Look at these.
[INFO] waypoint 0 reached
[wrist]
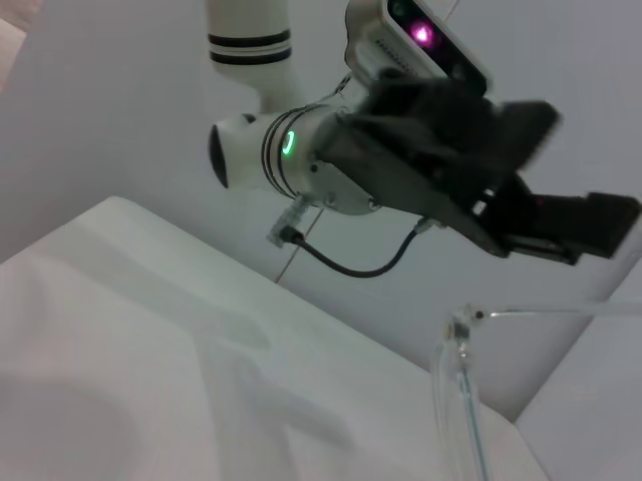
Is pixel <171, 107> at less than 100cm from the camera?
yep
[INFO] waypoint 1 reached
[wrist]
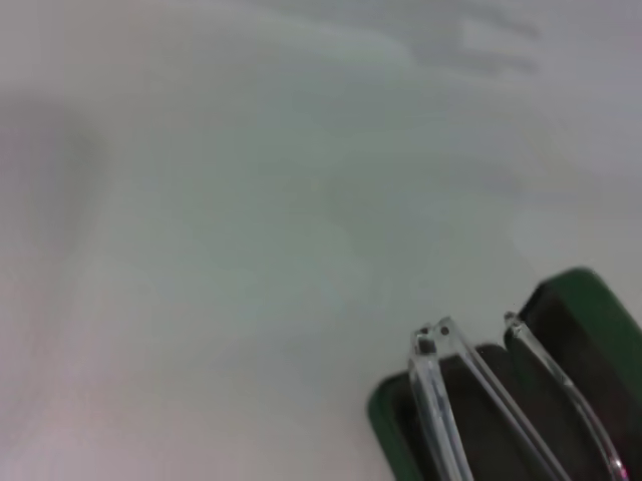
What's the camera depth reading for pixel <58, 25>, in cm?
around 34.5cm
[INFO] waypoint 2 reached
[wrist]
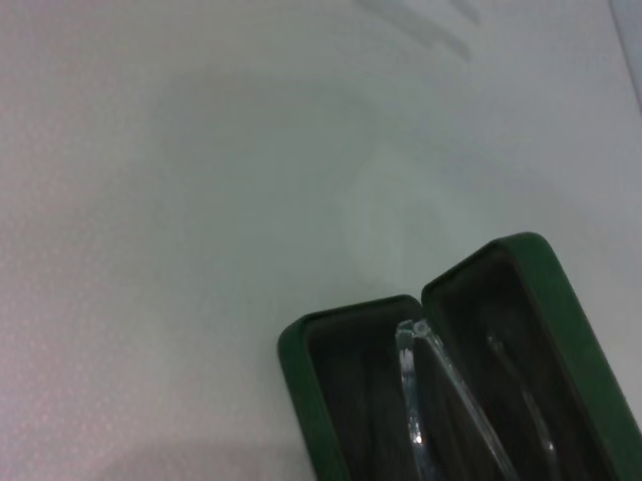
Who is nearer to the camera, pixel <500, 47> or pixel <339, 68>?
pixel <339, 68>
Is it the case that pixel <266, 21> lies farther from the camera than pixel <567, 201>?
nope
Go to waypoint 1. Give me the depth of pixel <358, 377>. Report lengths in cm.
around 25.4cm
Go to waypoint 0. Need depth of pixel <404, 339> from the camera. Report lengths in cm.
around 82.7cm
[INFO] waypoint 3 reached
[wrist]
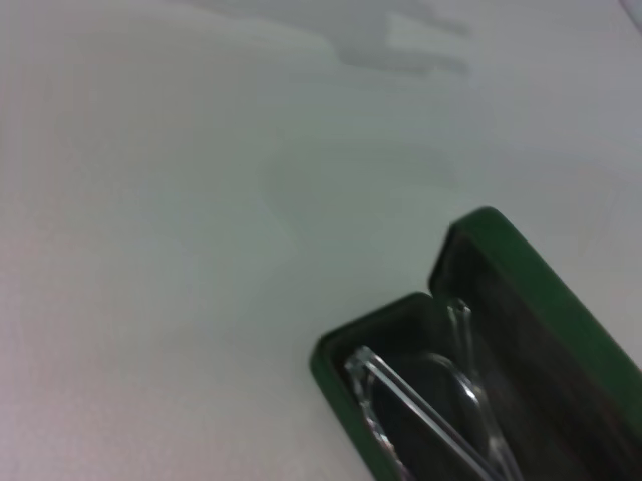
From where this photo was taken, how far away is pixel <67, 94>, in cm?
around 31.3cm
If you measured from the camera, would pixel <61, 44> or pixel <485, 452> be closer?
pixel <485, 452>
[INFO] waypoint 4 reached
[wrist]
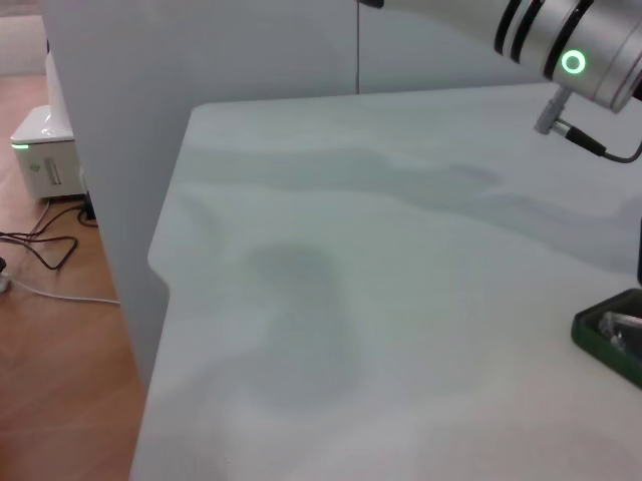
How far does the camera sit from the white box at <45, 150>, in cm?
around 219.9cm
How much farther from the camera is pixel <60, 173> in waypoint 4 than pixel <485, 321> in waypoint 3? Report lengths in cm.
204.0cm
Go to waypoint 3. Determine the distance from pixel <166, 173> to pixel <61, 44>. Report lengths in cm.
around 10.6cm
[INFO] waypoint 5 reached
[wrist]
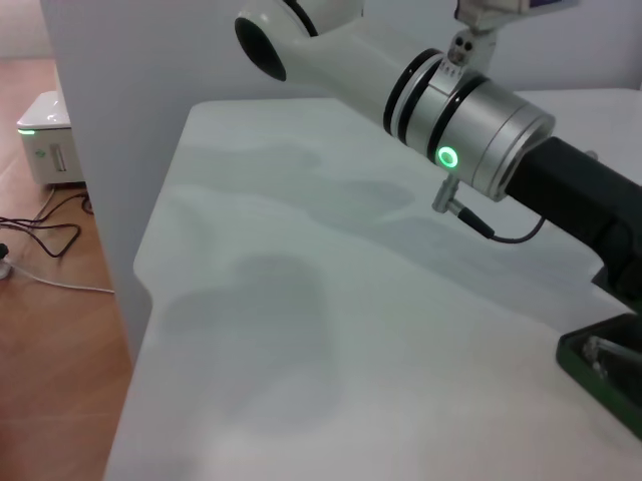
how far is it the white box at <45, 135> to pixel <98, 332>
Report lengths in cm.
around 90.0cm
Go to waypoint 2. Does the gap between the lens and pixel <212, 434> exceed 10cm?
yep
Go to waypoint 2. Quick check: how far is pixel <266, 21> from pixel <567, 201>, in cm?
around 22.1cm
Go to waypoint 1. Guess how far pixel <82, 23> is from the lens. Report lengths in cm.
around 35.1cm
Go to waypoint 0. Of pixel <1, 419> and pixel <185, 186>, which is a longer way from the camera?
pixel <185, 186>
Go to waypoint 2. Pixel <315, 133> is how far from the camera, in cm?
around 28.5cm
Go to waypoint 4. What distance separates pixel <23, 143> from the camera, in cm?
around 217.3cm
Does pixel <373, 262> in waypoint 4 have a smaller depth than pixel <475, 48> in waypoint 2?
nope
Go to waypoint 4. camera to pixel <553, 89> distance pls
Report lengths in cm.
around 84.1cm
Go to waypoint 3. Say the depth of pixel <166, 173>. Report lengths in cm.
around 29.9cm
